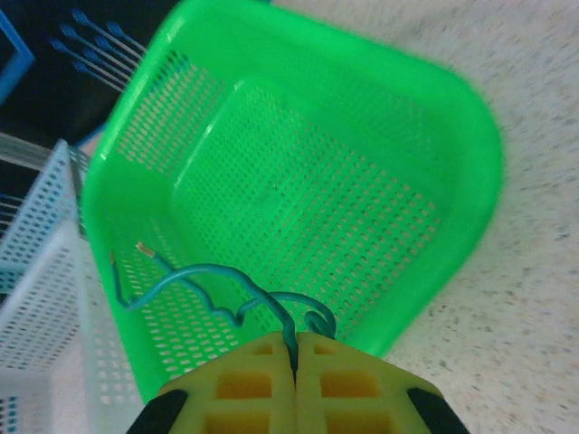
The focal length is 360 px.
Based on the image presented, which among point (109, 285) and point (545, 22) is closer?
point (545, 22)

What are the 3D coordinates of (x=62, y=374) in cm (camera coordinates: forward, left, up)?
(51.1, 33.3, -22.5)

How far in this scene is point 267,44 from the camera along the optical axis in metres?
0.29

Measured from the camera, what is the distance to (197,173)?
16.80 inches

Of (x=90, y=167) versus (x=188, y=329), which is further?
(x=90, y=167)

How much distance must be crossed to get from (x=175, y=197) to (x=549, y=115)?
0.38 metres

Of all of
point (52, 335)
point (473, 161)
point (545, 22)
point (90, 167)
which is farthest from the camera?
point (52, 335)

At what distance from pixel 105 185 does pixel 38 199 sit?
27.1 cm

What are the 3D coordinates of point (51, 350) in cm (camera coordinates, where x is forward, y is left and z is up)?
(50.2, 34.4, -18.6)

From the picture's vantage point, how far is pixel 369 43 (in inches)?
7.43

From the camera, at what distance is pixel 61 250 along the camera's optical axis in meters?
0.40

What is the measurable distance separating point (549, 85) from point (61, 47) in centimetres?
61.2

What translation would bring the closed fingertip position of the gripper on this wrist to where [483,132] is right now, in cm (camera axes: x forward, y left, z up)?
(5.0, -7.7, 7.0)

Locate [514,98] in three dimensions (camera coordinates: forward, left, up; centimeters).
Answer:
(23.0, -14.7, 8.0)

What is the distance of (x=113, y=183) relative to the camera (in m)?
0.40

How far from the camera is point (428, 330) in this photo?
0.751 ft

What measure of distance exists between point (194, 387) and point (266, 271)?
0.838 feet

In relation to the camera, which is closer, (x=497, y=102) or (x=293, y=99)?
(x=497, y=102)

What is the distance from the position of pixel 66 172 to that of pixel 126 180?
0.436ft

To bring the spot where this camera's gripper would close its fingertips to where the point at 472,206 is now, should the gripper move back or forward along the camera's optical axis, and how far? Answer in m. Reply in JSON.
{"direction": "forward", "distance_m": 0.046}

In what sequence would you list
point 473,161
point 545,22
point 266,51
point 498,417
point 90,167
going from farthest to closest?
point 90,167 → point 266,51 → point 545,22 → point 498,417 → point 473,161

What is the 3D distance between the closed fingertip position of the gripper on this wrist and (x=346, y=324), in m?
0.18

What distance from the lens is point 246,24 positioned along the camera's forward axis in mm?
288

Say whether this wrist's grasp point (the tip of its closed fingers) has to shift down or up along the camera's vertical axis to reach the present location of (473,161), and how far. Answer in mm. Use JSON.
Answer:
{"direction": "up", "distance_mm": 59}

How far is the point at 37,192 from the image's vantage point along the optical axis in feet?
1.85

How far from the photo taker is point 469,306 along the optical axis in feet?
0.71

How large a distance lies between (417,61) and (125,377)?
1.074 feet
